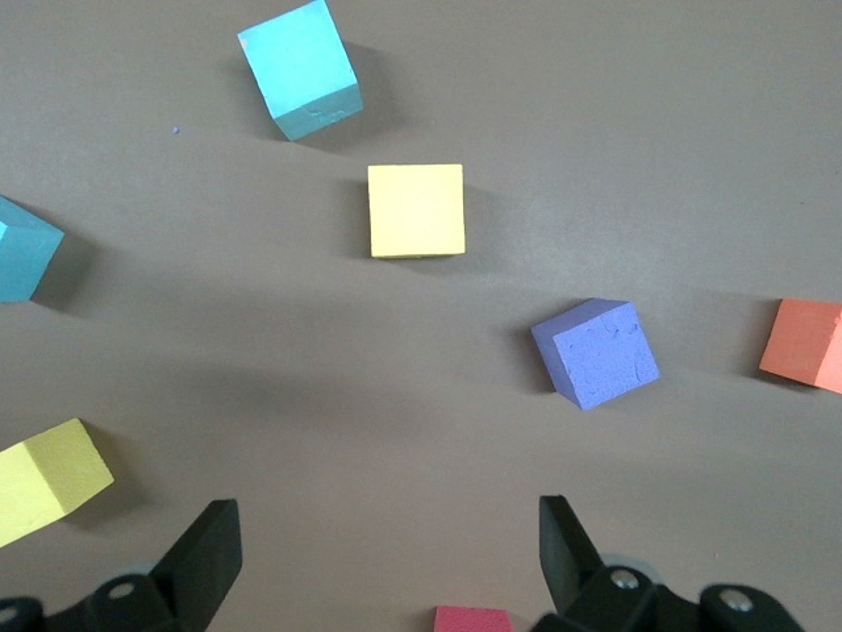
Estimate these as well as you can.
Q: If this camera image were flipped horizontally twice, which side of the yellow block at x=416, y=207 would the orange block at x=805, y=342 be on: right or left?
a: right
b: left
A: a
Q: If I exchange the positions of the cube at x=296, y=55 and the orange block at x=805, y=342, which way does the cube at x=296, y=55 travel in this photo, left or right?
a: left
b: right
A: b
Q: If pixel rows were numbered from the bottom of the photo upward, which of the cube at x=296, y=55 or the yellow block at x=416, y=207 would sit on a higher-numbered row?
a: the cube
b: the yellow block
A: a
